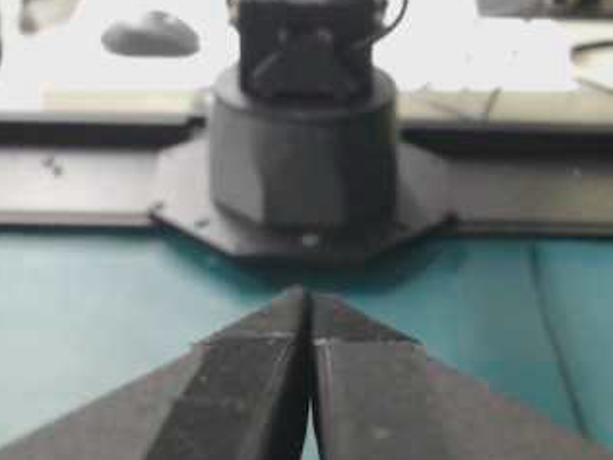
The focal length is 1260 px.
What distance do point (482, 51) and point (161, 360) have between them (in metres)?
0.55

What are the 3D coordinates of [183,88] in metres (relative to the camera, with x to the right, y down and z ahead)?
(-0.094, -0.108, 0.985)

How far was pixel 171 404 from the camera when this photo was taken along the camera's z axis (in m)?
0.11

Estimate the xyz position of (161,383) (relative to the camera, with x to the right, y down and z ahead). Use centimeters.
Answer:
(-1.3, 1.4, 11.7)

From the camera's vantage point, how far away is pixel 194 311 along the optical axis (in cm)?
70.7

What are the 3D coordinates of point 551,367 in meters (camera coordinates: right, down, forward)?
(0.125, 0.070, 0.646)

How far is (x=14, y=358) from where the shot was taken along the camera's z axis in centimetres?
66.2

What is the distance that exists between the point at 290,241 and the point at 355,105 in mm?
85

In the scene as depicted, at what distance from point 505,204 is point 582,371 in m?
0.19

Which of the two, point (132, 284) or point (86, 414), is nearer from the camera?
point (86, 414)

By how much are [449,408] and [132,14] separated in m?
1.00

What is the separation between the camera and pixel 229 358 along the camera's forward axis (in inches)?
4.93

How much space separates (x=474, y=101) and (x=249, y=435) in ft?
3.07

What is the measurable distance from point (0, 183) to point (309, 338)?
0.69 meters

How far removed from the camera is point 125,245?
2.509 ft

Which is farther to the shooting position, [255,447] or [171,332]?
[171,332]

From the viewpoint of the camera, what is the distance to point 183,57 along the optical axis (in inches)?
40.94

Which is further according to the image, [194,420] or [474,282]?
[474,282]

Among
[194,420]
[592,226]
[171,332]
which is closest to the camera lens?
[194,420]

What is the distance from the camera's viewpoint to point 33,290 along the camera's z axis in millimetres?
718

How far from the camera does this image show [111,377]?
64.7 centimetres

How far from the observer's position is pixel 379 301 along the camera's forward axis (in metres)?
0.69

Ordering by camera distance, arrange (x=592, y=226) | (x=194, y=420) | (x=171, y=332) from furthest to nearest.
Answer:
(x=592, y=226) > (x=171, y=332) > (x=194, y=420)
